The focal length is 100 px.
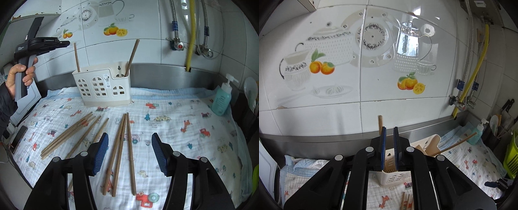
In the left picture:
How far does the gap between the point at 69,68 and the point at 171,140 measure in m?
0.564

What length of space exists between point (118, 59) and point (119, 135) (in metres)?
0.320

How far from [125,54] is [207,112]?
39.8 centimetres

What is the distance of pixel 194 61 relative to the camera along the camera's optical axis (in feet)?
1.092

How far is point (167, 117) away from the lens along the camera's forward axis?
0.946 feet

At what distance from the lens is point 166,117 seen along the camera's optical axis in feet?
0.949

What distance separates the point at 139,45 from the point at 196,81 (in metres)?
0.303

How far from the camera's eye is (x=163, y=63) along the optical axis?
1.233 ft

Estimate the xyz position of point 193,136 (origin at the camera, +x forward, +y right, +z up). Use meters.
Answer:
(0.226, 0.175, -0.071)

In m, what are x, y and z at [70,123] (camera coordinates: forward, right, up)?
(0.304, -0.206, -0.046)

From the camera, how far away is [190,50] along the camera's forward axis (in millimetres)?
296

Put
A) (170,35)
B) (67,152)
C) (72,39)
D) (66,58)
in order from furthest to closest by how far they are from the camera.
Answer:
(66,58) → (72,39) → (170,35) → (67,152)

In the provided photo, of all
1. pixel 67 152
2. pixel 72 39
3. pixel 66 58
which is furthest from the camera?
pixel 66 58

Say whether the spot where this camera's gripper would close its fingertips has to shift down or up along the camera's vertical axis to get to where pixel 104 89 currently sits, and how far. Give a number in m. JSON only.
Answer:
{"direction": "up", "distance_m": 0.103}

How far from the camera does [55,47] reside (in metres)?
0.195

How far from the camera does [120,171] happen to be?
0.181m

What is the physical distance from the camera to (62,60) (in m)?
0.406

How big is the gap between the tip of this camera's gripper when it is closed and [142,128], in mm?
146

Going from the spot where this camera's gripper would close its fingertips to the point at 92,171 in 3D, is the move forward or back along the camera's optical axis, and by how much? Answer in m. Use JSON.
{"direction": "back", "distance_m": 0.067}

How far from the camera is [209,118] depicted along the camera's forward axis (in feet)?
0.862

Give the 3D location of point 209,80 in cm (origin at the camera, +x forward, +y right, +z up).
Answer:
(35.2, 38.8, 14.1)

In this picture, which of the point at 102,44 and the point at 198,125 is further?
the point at 102,44

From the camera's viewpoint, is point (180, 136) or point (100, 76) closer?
point (180, 136)

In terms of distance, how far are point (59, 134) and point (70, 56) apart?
1.264 ft

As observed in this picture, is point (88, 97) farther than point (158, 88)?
No

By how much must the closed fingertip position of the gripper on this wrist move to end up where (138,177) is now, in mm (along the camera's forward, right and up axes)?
(38, 18, -102)

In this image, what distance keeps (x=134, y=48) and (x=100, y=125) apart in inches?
9.01
